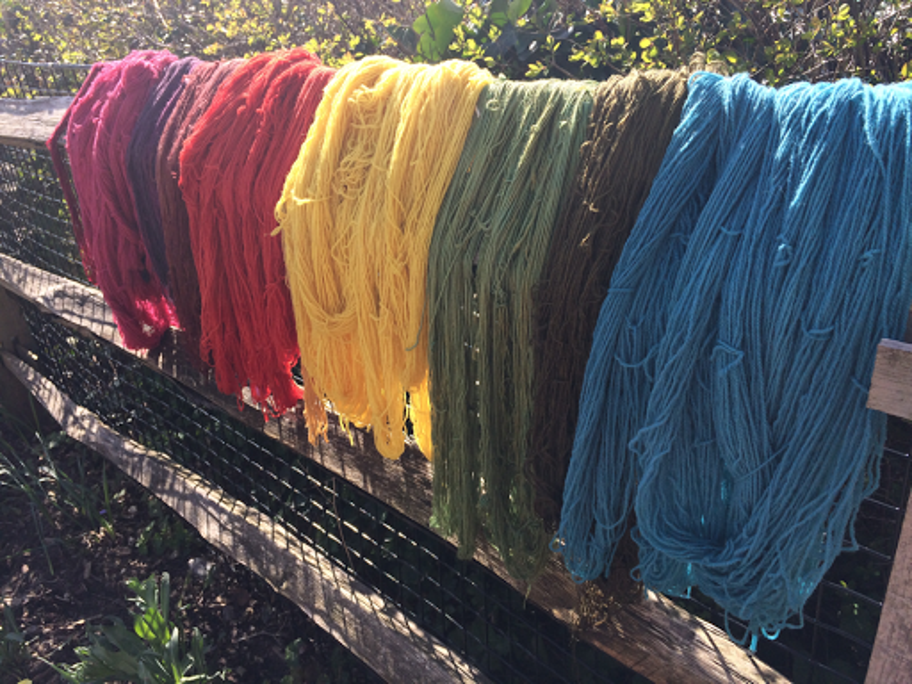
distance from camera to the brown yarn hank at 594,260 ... 123.7 cm
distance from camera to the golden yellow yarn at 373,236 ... 140.2 cm
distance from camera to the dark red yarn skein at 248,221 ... 156.4 cm
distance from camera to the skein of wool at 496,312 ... 131.2 cm
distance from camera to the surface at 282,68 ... 160.0 cm
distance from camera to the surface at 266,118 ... 156.1 cm
